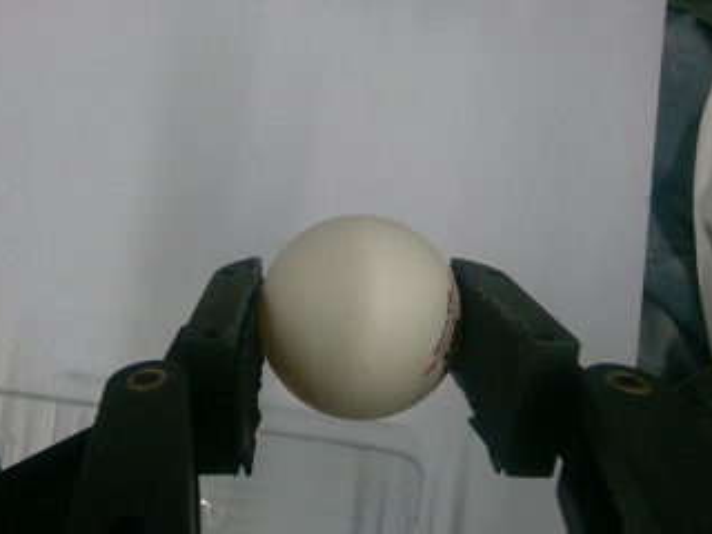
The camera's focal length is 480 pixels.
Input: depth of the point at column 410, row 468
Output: It's 32cm away.
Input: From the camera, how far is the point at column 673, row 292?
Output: Approximately 40cm.
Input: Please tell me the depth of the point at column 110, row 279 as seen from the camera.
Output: 34cm, roughly.
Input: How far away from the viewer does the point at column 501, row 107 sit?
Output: About 33cm from the camera.
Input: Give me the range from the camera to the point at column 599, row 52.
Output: That's 33cm.
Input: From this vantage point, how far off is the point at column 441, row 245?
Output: Estimated at 33cm.
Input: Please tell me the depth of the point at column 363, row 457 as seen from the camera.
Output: The point at column 363, row 457 sits about 32cm away.
